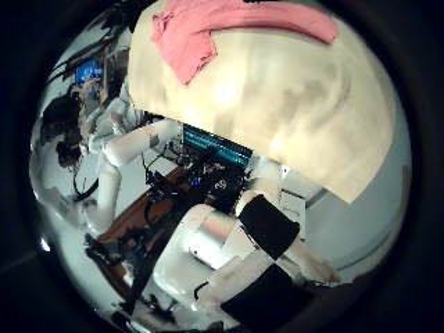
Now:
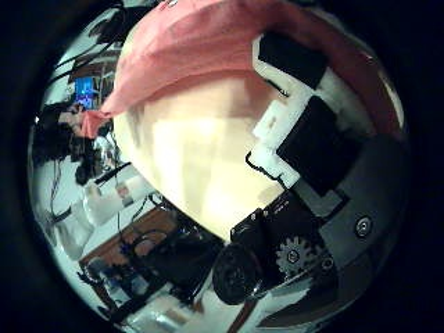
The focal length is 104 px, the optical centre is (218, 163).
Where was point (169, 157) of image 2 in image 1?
[209, 81]
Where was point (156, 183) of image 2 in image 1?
[186, 116]
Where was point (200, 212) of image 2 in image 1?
[231, 124]
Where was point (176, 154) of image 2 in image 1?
[217, 77]
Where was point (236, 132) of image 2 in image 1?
[260, 57]
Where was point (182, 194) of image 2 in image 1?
[216, 112]
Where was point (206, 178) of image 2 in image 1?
[240, 87]
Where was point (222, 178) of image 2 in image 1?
[253, 84]
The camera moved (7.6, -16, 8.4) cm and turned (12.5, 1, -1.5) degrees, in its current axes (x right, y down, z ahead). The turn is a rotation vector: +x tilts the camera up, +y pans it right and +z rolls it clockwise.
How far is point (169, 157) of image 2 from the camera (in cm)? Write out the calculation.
Same point in image 1: (209, 81)
Lens distortion: too large to triangulate
Depth by eye ≈ 20.5 cm
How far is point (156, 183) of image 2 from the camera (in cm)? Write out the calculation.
Same point in image 1: (186, 116)
Lens distortion: too large to triangulate
Depth by eye ≈ 29.7 cm
